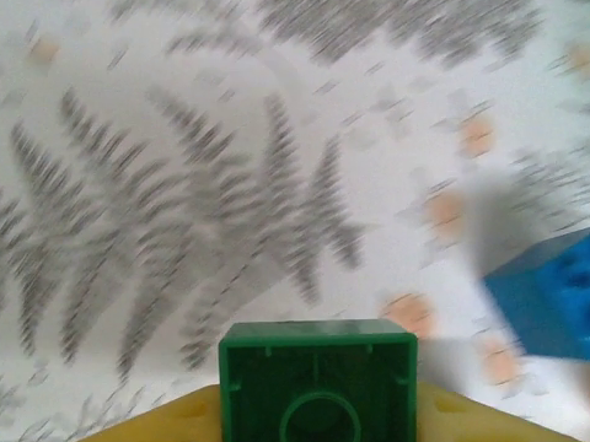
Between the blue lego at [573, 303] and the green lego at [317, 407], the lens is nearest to the green lego.
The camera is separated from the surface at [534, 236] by 18.0 cm.
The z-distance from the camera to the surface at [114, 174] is 16.9 cm.
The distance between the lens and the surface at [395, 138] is 18.3 cm.
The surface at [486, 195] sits 18.2 cm from the camera.
